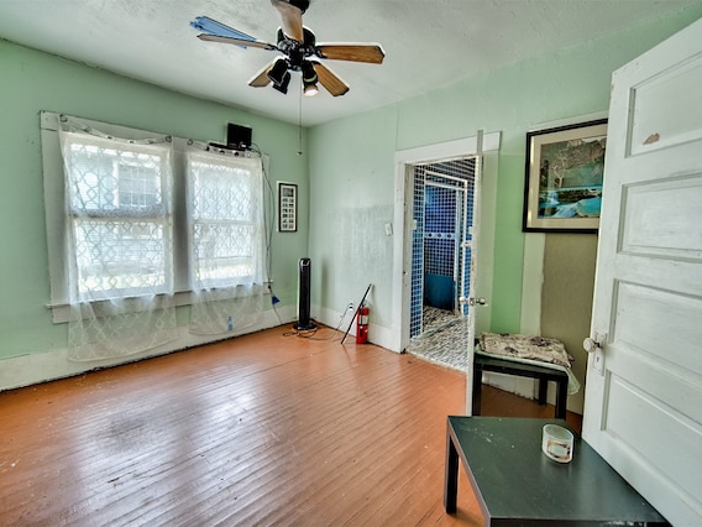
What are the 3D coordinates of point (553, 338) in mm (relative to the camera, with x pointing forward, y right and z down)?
(2417, 1508, 557)

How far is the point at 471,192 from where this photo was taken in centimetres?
489

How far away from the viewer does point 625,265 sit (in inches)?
49.2

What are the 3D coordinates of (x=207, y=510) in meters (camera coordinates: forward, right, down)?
(1.54, -0.67, 1.16)

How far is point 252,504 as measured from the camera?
159 cm

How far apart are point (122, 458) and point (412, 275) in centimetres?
285

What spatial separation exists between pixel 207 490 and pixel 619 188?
7.69ft

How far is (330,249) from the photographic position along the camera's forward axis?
4383 mm

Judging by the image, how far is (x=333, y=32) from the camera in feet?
7.24

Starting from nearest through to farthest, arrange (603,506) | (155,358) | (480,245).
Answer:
(603,506) < (480,245) < (155,358)

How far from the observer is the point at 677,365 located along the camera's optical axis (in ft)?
3.37

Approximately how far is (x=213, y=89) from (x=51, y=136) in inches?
54.8

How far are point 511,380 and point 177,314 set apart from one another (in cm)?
329

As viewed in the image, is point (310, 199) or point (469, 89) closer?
point (469, 89)

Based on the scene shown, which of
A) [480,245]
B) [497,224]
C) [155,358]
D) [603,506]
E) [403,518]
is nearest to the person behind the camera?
[603,506]

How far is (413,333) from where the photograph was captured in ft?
12.6

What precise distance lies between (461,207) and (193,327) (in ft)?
13.2

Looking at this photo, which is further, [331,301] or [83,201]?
[331,301]

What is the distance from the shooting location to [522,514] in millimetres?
1042

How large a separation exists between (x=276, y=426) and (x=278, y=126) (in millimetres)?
3473

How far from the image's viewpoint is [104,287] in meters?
2.94

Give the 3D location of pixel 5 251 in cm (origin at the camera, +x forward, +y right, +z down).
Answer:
(256, -266, -9)

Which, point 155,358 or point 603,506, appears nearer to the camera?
point 603,506
